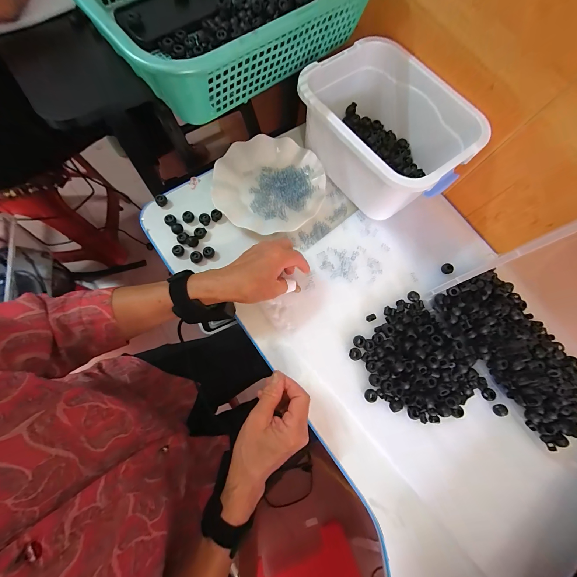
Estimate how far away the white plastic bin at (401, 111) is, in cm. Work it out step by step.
Edge pixels: (337, 53), (435, 186)
Physical size ≈ 26.7 cm
Apparent size = sqrt((435 - 337)^2 + (186 - 53)^2) = 165 px
Focal length ≈ 260 px
Depth = focal length * physical size / apparent size = 260 * 26.7 / 165 = 42.1 cm
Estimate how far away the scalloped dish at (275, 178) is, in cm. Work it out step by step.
Edge pixels: (211, 184), (325, 184)
Physical size ≈ 19.5 cm
Apparent size = 325 - 211 = 114 px
Depth = focal length * physical size / apparent size = 260 * 19.5 / 114 = 44.5 cm
